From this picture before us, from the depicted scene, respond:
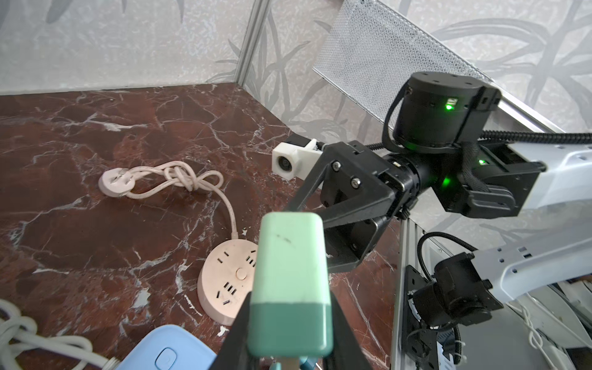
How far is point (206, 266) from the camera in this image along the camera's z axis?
0.885 ft

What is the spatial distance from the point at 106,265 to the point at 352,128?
640 millimetres

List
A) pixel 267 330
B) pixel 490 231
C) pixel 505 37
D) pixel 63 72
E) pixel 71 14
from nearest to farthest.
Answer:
pixel 267 330
pixel 71 14
pixel 63 72
pixel 505 37
pixel 490 231

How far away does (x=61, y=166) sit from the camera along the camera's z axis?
291 millimetres

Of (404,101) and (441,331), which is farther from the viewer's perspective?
(441,331)

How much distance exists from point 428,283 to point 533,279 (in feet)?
0.745

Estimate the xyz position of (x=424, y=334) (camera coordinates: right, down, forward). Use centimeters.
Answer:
(24.3, 26.2, 38.8)

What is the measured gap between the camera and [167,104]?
478 millimetres

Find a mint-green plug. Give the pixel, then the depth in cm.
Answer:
(290, 281), 6.9 cm

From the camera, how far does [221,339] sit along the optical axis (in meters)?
0.252

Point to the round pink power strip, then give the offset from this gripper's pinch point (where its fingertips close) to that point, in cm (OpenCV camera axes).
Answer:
(224, 281), offset (-9.0, 6.7, 17.4)

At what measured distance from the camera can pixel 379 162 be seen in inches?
6.83

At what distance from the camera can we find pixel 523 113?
46.6 cm

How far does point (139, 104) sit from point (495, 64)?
79.4 centimetres

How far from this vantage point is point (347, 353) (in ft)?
0.201

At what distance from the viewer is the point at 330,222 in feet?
0.478

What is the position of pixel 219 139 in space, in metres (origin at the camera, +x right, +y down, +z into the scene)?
(-0.177, -0.099, 0.491)

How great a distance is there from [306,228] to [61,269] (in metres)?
0.303

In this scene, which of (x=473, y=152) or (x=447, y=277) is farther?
(x=447, y=277)
